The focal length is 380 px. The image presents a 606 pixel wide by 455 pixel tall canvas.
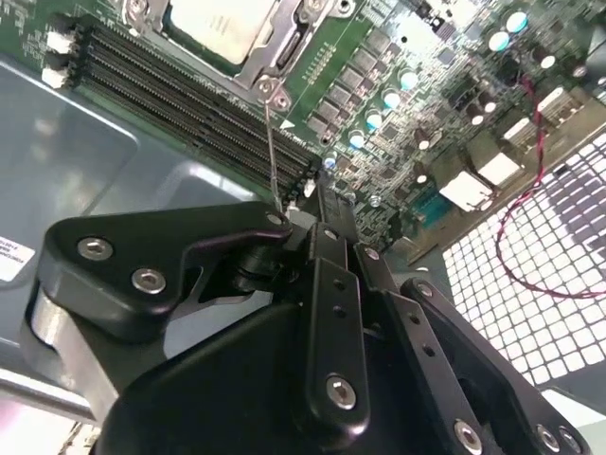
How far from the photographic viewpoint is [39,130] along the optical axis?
189mm

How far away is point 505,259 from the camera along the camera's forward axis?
175 millimetres

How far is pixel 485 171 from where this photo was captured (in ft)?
0.622

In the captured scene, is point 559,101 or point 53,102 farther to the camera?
point 53,102

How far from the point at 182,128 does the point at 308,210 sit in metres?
0.117

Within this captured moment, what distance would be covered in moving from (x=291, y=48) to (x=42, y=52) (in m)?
0.138

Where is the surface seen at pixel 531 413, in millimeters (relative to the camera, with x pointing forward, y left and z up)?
(82, -51, -42)

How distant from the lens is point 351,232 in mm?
135

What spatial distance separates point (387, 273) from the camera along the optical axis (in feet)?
0.384

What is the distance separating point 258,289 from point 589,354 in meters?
0.114

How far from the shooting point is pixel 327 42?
0.184 m

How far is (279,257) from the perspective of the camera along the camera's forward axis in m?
0.110

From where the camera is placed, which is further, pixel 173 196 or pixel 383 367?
pixel 173 196

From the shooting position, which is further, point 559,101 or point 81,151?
point 81,151

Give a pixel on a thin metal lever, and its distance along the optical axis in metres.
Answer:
(273, 153), 0.225 metres

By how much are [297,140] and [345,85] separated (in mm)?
43

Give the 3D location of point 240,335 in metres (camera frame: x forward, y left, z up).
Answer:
(0.073, 0.012, -0.021)

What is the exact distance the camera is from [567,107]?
0.578ft
